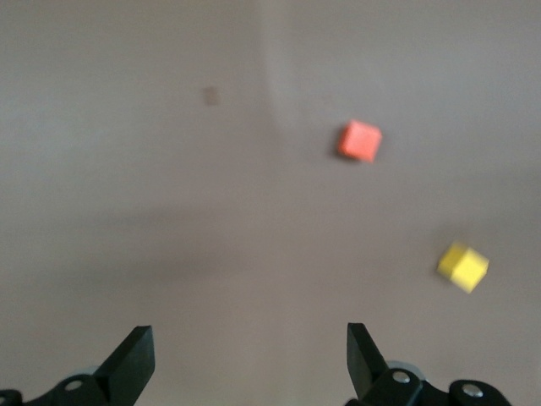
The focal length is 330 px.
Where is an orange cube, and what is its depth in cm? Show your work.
Location: (361, 139)
Edges: (342, 135), (377, 147)
Size in pixels = sqrt((377 - 342)**2 + (147 - 135)**2) = 37 px
Actual size ~ 5.9 cm
Depth = focal length * actual size / size in pixels = 330 * 5.9 / 37 = 52.6 cm
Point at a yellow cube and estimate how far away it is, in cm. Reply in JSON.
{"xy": [462, 266], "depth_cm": 56.4}
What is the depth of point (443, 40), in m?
0.54
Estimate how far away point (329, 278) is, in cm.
61.0
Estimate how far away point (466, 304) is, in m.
0.63
